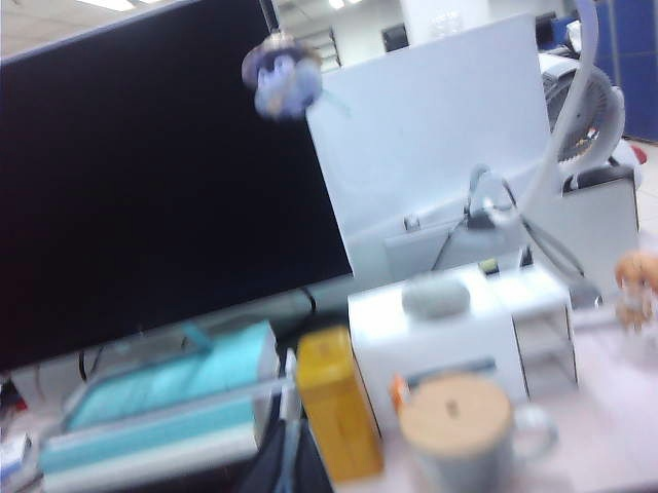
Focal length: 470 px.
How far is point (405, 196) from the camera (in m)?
0.69
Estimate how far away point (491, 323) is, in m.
0.49
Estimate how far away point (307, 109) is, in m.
0.48
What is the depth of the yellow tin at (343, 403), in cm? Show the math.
True span ≈ 6.3 cm
Opposite edges: (306, 414), (366, 397)
Apparent span = √((366 − 306)² + (414 − 397)²) = 62 px
Distance = focal length × true span ÷ apparent span = 470 × 6.3 ÷ 62 = 47.8 cm
